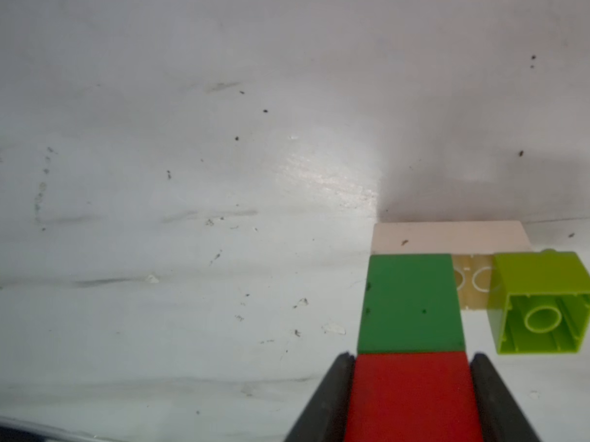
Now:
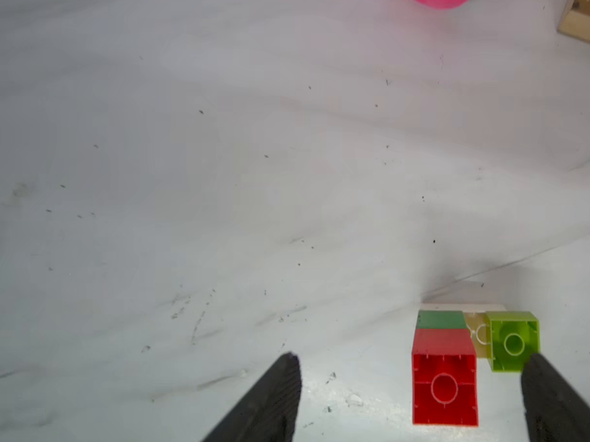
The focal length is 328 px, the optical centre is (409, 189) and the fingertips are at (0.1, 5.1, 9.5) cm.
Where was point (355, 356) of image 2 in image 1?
[341, 286]
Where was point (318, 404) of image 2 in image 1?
[281, 325]
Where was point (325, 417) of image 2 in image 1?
[291, 339]
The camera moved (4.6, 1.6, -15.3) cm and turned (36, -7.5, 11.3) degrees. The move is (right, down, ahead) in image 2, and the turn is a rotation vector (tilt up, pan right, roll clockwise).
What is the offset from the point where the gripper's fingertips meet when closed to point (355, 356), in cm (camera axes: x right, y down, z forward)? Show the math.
Match in image 1: (341, 286)
Lens distortion: small
Corrected for the turn = (341, 286) rotated by (-36, 7.5, -11.3) degrees = (420, 625)
Disparity in y = 625 − 356 = 269 px
Pixels from centre = 625 − 189 = 436 px
Depth = (focal length × move down − pixels from centre × move ahead) / disparity = (328 × 1.6 − 436 × (-15.3)) / 269 = (524.8 − (-6670.8)) / 269 = 7195.6 / 269 = 26.7 cm
Right of the camera ≈ -4.5 cm
Down from the camera ≈ 12.7 cm
From the fingertips = (right, down, depth) − fingertips = (-4.5, 12.7, 26.7) − (0.1, 5.1, 9.5) = (-4.6, 7.6, 17.2) cm
Between the fingers? no
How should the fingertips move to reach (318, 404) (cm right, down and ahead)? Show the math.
Match in image 1: (281, 325)
Lens distortion: small
Corrected for the turn = (281, 325) rotated by (-36, 7.5, -11.3) degrees = (330, 747)
Disparity in y = 747 − 404 = 343 px
Pixels from centre = 747 − 189 = 558 px
Depth = (focal length × move down − pixels from centre × move ahead) / disparity = (328 × 1.6 − 558 × (-15.3)) / 343 = (524.8 − (-8537.4)) / 343 = 9062.2 / 343 = 26.4 cm
Right of the camera ≈ -7.4 cm
Down from the camera ≈ 16.2 cm
From the fingertips = (right, down, depth) − fingertips = (-7.4, 16.2, 26.4) − (0.1, 5.1, 9.5) = (-7.5, 11.1, 16.9) cm
Between the fingers? no
